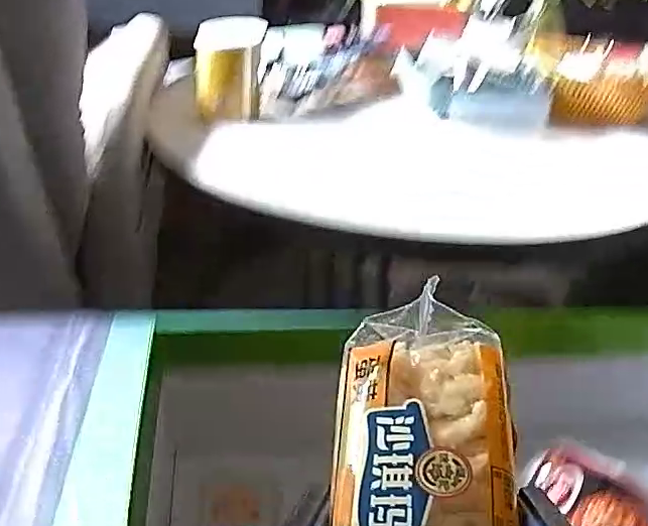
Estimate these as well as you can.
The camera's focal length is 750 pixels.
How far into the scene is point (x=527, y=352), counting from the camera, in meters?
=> 0.306 m from the camera.
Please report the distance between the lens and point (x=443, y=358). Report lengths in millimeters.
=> 148 mm, roughly.
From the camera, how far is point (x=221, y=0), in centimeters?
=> Roughly 223.3 cm.
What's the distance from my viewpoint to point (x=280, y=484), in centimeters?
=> I'd estimate 30.8 cm.
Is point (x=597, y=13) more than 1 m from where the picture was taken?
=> yes
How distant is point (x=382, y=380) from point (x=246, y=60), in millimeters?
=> Roughly 805 mm in a straight line.
